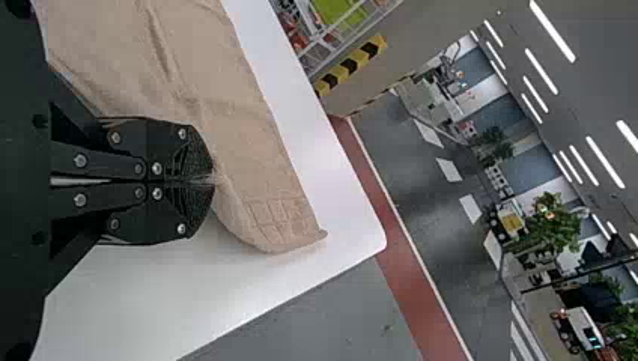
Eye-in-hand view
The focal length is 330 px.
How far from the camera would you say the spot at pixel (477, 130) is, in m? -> Around 12.70 m
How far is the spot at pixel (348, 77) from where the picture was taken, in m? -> Around 2.54 m
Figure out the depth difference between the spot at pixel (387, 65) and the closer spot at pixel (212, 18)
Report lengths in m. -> Around 2.16 m
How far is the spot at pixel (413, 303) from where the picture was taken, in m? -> Around 2.52 m
